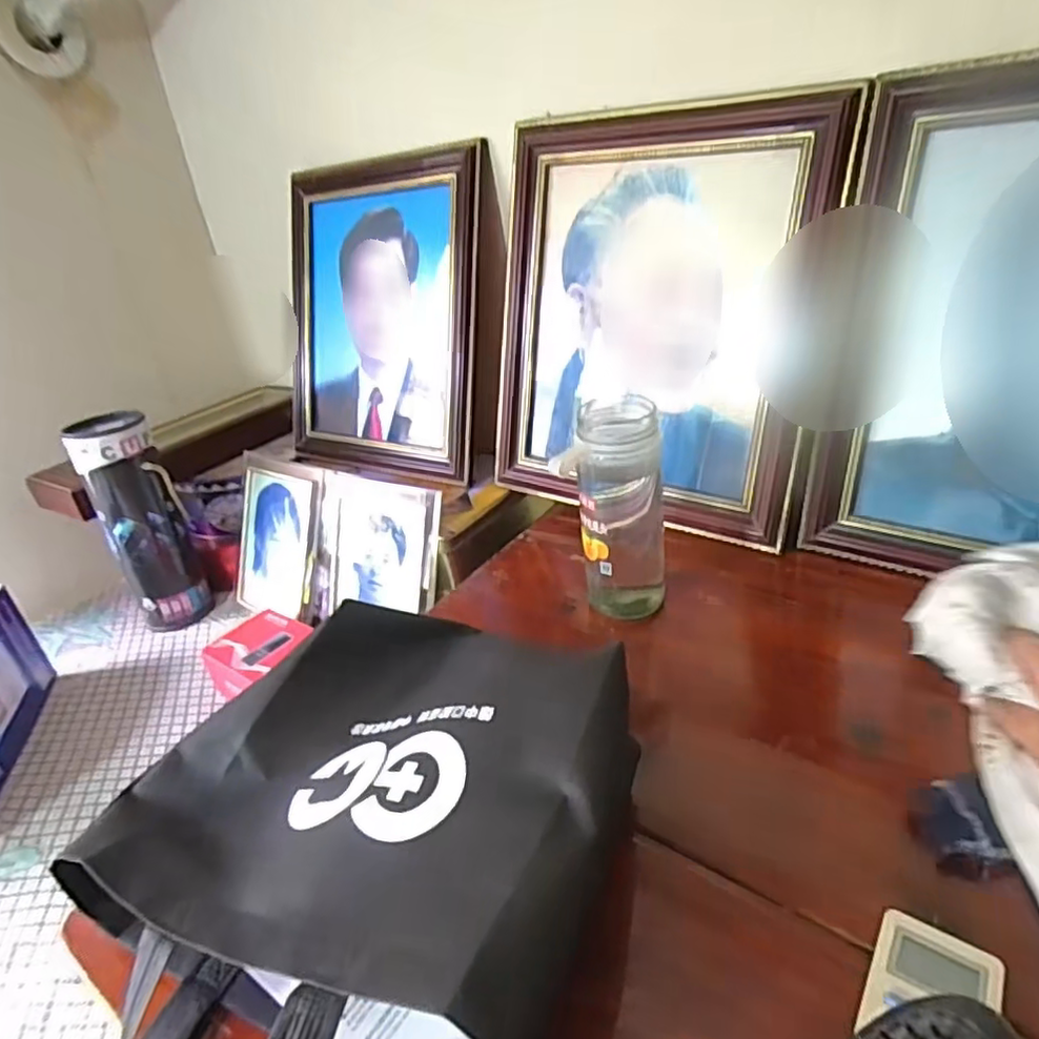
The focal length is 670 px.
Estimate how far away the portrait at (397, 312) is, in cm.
83.4
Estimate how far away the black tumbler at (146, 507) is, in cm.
84.7
